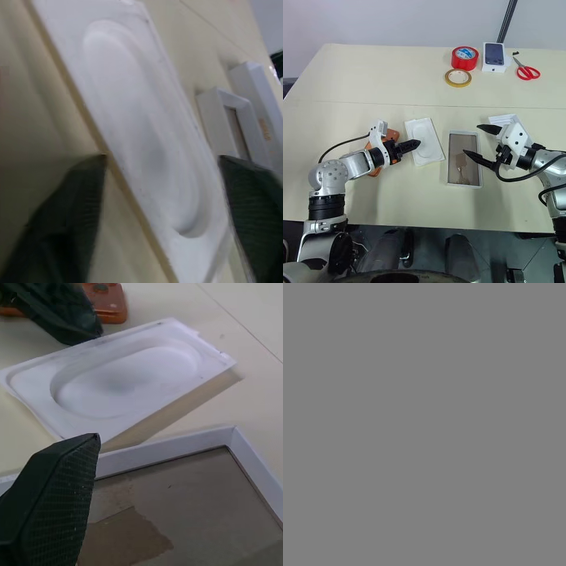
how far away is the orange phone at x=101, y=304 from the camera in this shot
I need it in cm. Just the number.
30.3
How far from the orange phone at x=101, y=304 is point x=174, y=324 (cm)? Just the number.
7.0
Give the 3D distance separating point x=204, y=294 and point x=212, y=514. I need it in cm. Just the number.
29.1
